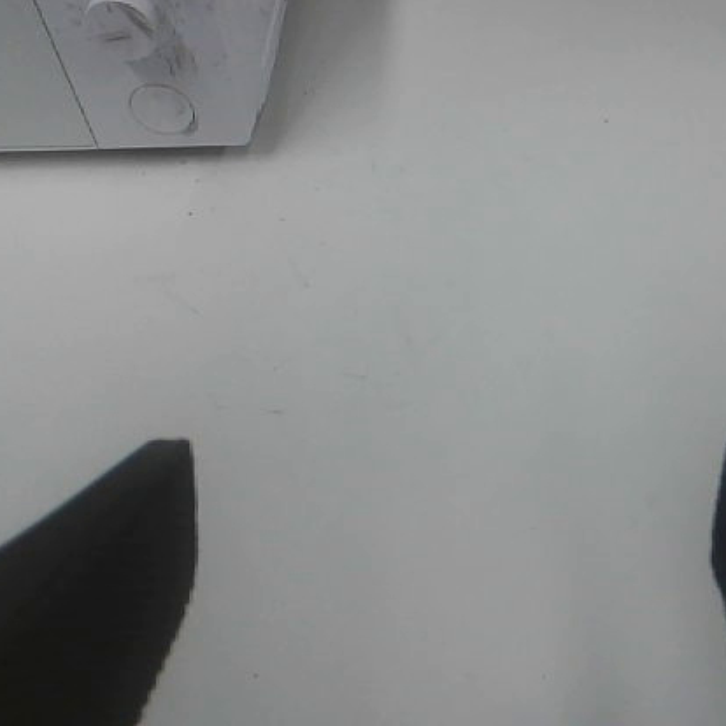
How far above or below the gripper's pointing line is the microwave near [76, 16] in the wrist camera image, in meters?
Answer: 0.032 meters up
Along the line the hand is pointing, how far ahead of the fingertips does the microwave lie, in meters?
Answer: 0.384 meters
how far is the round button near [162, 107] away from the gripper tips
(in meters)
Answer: 0.442 meters
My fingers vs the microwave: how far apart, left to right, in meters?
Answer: 0.191 meters to the left
